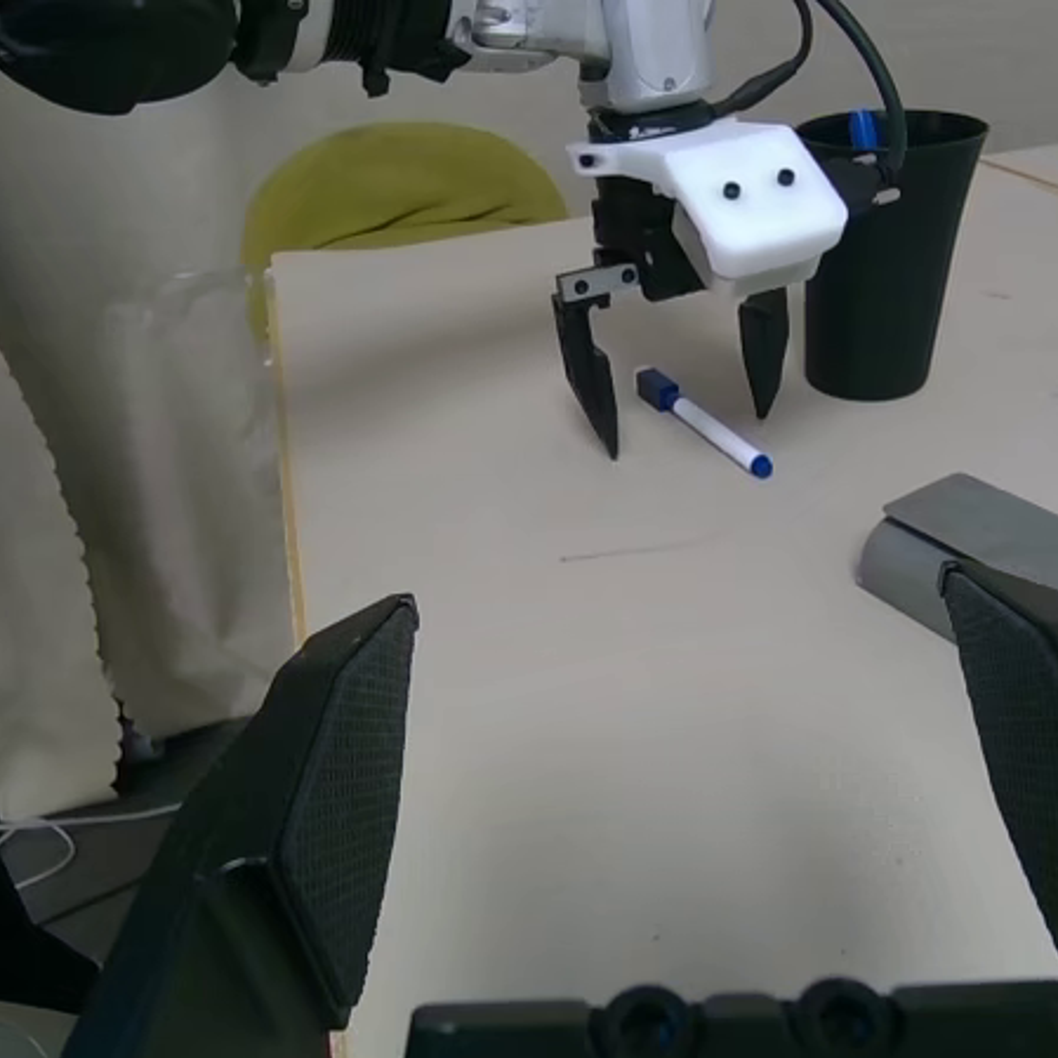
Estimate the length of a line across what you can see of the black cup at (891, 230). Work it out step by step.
Physical span ≈ 13.3 cm
Edge pixels: (851, 400), (921, 111)
Span in pixels = sqrt((921 - 851)^2 + (400 - 111)^2) = 297 px
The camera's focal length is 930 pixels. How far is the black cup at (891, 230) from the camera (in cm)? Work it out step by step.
Distance from the camera = focal length * physical span / span in pixels = 930 * 13.3 / 297 = 41.6 cm
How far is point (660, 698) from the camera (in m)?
0.28
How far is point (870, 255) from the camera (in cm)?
38.7
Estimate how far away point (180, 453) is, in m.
1.10
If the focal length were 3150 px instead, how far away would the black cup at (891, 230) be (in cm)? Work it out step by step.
Distance from the camera = focal length * physical span / span in pixels = 3150 * 13.3 / 297 = 141.1 cm
